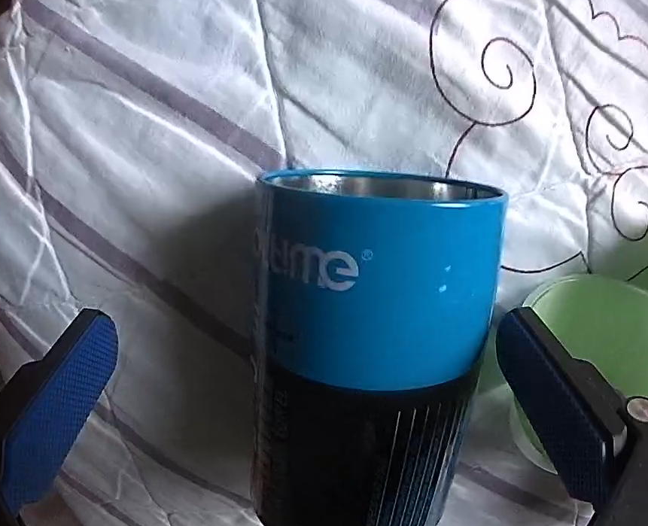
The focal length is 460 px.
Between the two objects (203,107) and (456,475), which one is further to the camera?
(456,475)

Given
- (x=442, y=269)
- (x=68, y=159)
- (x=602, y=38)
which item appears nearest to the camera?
(x=442, y=269)

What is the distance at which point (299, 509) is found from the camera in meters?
0.12

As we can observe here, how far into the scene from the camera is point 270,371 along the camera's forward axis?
11.2cm

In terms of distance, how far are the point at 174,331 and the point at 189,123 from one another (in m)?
0.08

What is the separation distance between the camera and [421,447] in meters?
0.11

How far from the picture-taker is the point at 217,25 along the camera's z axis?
0.14 meters

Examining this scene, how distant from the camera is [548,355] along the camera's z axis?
0.298 ft

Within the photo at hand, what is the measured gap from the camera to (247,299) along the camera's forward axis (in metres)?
0.16

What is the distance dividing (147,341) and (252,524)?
0.10m

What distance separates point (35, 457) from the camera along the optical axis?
71mm

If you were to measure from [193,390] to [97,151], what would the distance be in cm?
9.7

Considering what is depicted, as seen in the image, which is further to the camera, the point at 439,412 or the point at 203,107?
the point at 203,107

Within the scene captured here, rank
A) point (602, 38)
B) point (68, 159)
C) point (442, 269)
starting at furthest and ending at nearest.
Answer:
1. point (68, 159)
2. point (602, 38)
3. point (442, 269)

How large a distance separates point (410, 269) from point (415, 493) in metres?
0.07

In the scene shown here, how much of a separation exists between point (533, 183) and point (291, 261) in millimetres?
94

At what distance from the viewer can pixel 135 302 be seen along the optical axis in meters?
0.16

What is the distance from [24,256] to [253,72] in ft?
0.40

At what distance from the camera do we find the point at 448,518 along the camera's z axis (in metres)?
0.18

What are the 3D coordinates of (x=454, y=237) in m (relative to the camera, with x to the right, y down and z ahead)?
(0.027, -0.005, 0.093)

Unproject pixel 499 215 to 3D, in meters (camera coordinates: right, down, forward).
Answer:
(0.040, -0.010, 0.101)

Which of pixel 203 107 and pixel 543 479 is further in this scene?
pixel 543 479

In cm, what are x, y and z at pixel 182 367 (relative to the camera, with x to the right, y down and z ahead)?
(-5.3, 4.1, 16.9)
